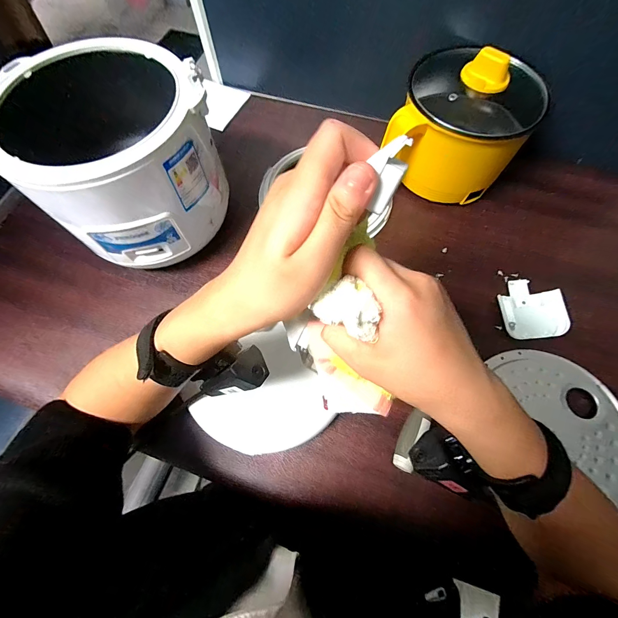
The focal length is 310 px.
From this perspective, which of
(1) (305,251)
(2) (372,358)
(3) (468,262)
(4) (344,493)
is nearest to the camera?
(1) (305,251)

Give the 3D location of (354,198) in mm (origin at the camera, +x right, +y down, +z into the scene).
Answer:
(22, -54, 150)

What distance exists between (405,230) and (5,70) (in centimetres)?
50.3

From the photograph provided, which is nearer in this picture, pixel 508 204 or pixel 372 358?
pixel 372 358

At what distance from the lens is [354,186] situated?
5.84 inches

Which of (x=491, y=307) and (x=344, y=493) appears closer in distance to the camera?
(x=344, y=493)

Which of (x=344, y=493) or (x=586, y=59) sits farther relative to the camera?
(x=586, y=59)

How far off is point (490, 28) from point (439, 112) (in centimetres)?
17.1

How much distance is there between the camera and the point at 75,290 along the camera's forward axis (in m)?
0.426

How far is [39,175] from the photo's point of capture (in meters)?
0.276

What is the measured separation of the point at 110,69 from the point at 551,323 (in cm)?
67.3

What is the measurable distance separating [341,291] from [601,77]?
58.1 centimetres

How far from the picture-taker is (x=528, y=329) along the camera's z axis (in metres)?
0.391

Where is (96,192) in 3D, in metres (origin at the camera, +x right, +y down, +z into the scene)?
(-0.236, -0.130, 0.340)

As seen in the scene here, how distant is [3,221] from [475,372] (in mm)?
667

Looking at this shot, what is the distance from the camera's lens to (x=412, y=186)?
0.460 m

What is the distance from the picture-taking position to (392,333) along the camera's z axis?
182 millimetres

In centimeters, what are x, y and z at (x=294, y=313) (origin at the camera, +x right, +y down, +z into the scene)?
(-0.9, 0.3, 18.4)

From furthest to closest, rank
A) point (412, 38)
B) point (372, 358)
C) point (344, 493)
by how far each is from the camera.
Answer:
point (412, 38)
point (344, 493)
point (372, 358)

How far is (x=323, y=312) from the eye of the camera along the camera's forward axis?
187 mm

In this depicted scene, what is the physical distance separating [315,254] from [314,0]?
0.612 m

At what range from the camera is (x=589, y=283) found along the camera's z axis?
39.9 cm

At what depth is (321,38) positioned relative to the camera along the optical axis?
555 mm
